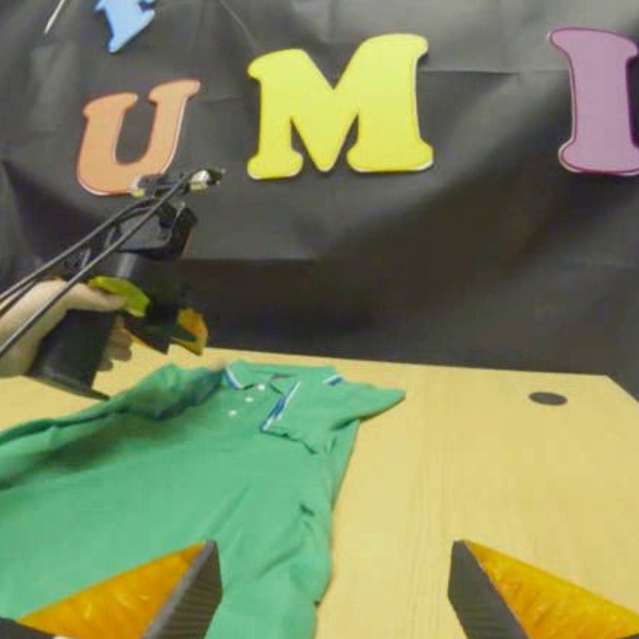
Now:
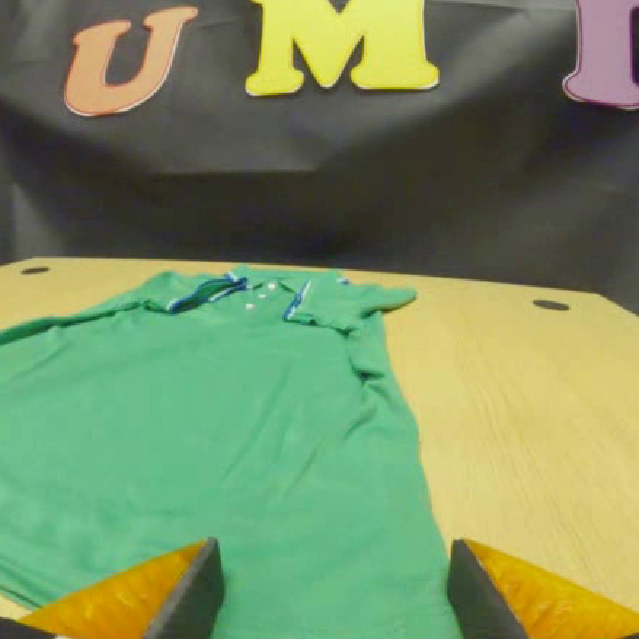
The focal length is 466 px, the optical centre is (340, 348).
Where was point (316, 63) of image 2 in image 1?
[313, 144]
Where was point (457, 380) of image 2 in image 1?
[408, 505]
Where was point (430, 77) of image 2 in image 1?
[424, 157]
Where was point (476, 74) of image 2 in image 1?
[471, 149]
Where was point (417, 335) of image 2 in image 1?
[389, 447]
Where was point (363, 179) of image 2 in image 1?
[363, 265]
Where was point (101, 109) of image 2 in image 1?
[113, 188]
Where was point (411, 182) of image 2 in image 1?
[411, 267]
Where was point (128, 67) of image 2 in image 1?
[137, 144]
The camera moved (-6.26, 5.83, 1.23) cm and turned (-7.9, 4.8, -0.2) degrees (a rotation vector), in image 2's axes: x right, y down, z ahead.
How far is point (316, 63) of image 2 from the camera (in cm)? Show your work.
Same point in image 1: (313, 144)
Lens distortion: too large to triangulate
Depth ≈ 67.1 cm
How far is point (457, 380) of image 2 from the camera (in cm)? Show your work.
Same point in image 1: (408, 505)
Lens distortion: too large to triangulate
Depth ≈ 32.5 cm
